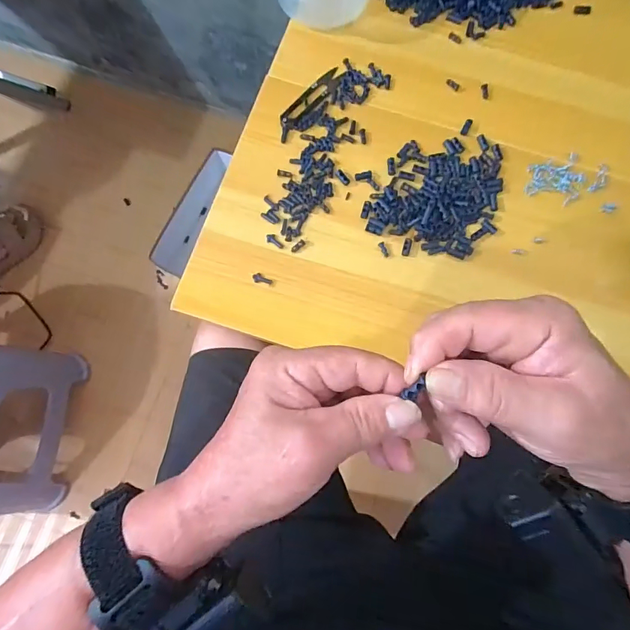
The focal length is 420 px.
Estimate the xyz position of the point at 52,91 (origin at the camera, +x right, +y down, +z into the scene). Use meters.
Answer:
(-0.621, -0.527, 1.000)

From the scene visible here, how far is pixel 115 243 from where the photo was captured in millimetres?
1008

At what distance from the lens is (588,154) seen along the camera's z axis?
472 millimetres

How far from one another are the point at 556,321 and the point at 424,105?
381 millimetres

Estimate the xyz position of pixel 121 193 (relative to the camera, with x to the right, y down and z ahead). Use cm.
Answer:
(-46.1, -29.1, 101.2)

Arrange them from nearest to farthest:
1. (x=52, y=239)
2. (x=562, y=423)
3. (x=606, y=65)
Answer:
(x=562, y=423) → (x=606, y=65) → (x=52, y=239)

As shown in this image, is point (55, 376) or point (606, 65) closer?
point (606, 65)

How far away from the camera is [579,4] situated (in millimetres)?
510

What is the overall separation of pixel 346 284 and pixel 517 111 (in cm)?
28.1

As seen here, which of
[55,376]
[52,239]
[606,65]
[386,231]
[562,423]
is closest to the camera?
[562,423]

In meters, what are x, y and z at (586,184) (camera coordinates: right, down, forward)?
(0.295, -0.142, 0.460)

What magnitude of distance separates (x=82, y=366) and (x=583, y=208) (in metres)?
0.955

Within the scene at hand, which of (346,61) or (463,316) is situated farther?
(346,61)

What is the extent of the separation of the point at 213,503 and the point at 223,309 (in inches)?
9.84

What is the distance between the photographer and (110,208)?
1005mm

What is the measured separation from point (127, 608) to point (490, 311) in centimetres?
21.8

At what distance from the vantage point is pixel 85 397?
93.5 cm

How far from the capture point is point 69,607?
197 mm

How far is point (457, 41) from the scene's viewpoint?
501 millimetres

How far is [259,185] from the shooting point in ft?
1.513

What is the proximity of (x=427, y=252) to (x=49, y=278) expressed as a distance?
2.942ft

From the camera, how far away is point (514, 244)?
1.465ft

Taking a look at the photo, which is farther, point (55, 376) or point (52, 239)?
point (52, 239)
